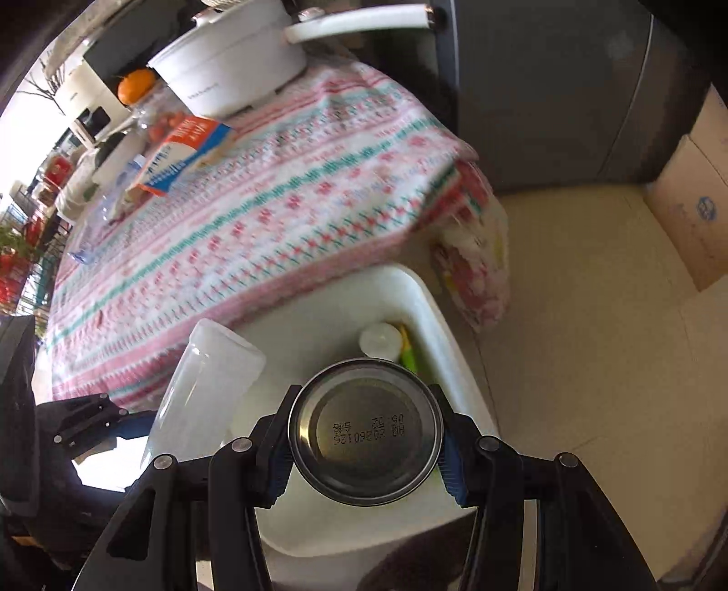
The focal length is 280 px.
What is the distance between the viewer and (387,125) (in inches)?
8.70

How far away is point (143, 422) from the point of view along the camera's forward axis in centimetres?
14.1

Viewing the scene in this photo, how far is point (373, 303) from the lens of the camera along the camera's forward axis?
293 mm

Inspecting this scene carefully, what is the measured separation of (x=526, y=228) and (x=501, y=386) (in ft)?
1.054

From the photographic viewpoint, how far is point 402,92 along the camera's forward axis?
234 millimetres

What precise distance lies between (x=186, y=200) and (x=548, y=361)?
0.599 m

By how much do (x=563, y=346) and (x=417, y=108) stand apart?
44.4cm

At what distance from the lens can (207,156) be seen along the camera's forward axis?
26.3 centimetres

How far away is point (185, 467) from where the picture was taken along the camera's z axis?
2.55 inches

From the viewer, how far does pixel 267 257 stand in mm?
195

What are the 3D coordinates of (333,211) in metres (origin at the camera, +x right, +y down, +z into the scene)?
(-0.024, -0.079, 0.191)

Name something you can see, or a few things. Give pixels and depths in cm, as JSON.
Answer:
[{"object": "red drink can", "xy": [366, 431], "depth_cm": 8.8}, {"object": "bench", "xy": [273, 217], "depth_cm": 21.4}]

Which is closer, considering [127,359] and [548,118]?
[127,359]

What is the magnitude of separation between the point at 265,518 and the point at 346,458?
0.195 metres

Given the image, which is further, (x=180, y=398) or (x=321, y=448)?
(x=180, y=398)

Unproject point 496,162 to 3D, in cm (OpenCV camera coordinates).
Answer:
(23.3, -28.2, 40.4)

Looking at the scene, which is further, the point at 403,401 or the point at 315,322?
the point at 315,322

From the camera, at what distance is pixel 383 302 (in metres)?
0.295
